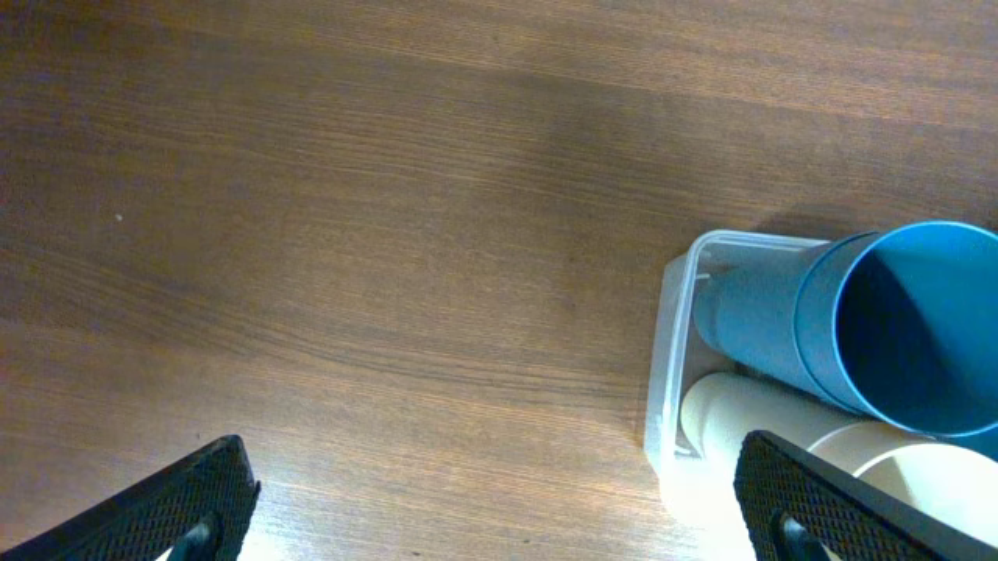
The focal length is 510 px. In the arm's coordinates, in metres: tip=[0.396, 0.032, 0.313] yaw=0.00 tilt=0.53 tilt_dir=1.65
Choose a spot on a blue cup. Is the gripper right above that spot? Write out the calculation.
Blue cup: at (913, 326)
Going straight down, the gripper lands at: (514, 352)
Offset right in the picture ≈ 0.198 m
Offset up in the picture ≈ 0.026 m
Picture right, in the arm's axes = (cos(yaw), sin(yaw)) = (cos(0.00), sin(0.00)) = (1.000, 0.000)
Picture up, in the arm's axes = (-sin(yaw), cos(yaw)) = (0.000, 1.000)
Move = offset right × picture right + offset up × picture up = 0.198 × (1.000, 0.000) + 0.026 × (0.000, 1.000) = (0.198, 0.026) m
New position = tip + move = (0.396, 0.032) + (0.198, 0.026) = (0.594, 0.058) m
Length of the move = √(0.198² + 0.026²) = 0.200 m
Lined up (within 0.02 m)? 0.200 ≥ 0.02, so no
